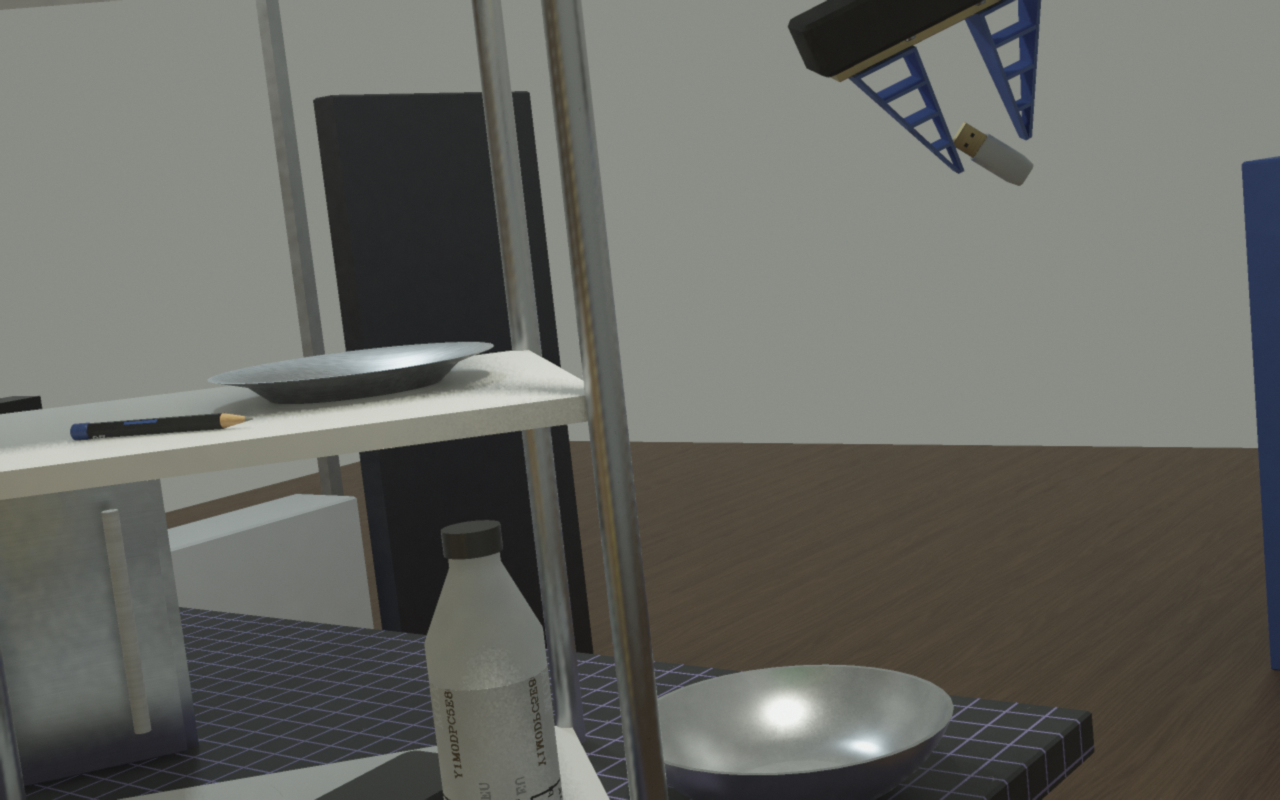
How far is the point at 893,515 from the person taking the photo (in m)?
4.583

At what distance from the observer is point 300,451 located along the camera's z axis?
0.729m

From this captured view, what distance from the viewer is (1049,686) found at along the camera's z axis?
2.973m

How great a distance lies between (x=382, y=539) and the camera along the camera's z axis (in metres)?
2.971

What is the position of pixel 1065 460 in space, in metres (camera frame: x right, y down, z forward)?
(1.363, 0.194, 5.122)

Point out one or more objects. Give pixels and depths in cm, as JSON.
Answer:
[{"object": "bottle", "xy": [489, 678], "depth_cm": 78.3}, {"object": "plug", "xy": [993, 154], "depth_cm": 73.9}]

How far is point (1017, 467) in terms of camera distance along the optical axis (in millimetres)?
5092

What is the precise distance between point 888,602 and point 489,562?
2.969 meters

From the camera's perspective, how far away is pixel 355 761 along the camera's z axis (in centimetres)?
103.5

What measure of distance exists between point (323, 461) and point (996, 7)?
9.437ft

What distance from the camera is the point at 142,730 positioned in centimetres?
107.9

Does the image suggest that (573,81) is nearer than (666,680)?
Yes

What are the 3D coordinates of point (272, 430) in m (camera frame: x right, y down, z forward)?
(-0.172, 0.014, 0.747)

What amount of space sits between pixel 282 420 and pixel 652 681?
8.68 inches

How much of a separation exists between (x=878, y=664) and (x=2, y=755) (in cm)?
241.5

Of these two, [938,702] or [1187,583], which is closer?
[938,702]

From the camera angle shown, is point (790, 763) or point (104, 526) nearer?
point (790, 763)

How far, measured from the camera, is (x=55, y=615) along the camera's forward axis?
1086 millimetres
